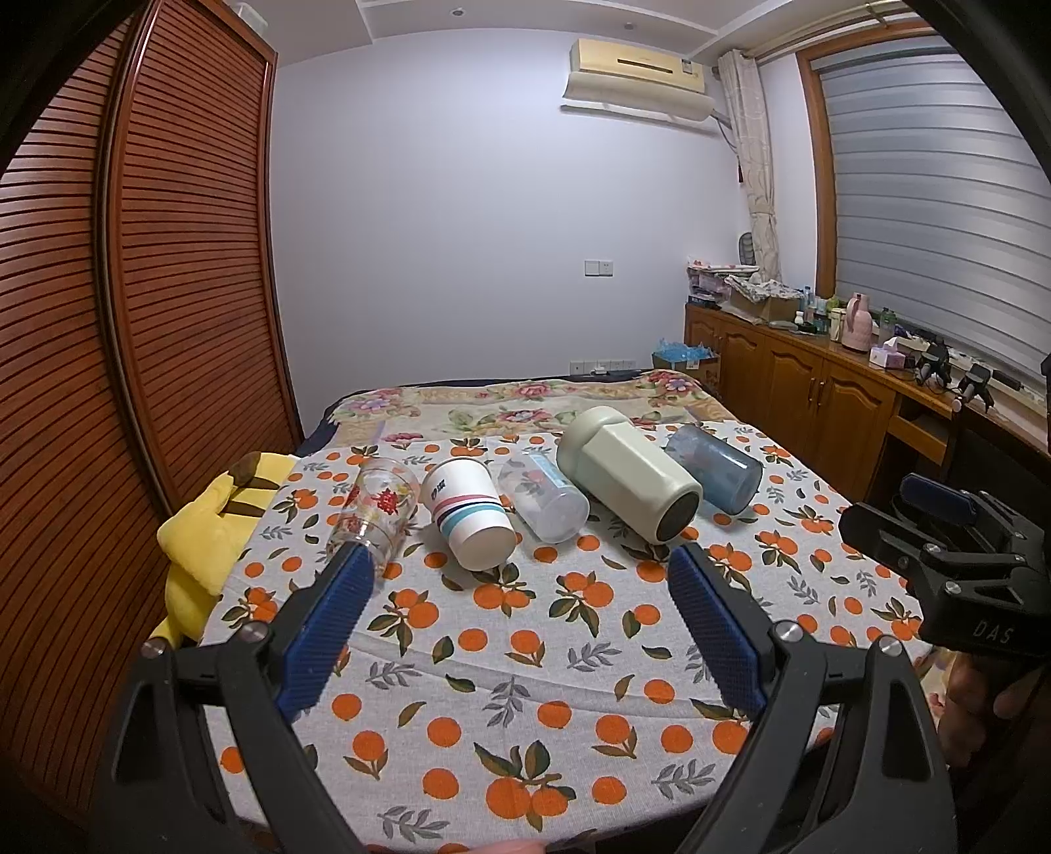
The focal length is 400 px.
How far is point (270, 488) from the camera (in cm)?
58.5
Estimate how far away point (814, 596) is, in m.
0.261
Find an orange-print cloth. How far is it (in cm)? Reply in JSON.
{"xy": [525, 657], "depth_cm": 24.4}
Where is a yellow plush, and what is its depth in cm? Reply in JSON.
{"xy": [210, 533], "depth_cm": 43.5}
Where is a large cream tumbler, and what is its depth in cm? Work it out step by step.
Position in the image: (626, 483)
Edge pixels: (602, 504), (655, 444)
Apparent size = √((655 − 602)² + (504 − 444)²) = 80 px
True size ≈ 7.3 cm
Distance from the camera = focal length × true size ÷ apparent size = 400 × 7.3 ÷ 80 = 36.5 cm
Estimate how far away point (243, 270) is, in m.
0.896
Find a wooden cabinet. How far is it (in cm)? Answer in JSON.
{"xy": [820, 393], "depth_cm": 130.0}
